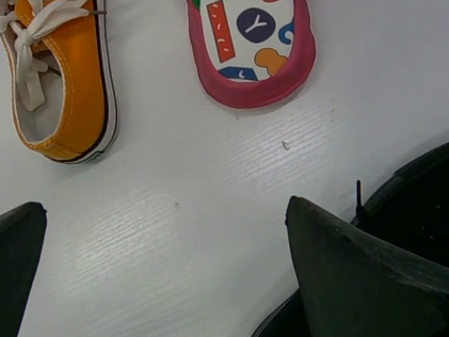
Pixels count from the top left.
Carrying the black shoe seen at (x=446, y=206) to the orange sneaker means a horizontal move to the left in the frame.
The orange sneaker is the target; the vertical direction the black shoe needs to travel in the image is up.
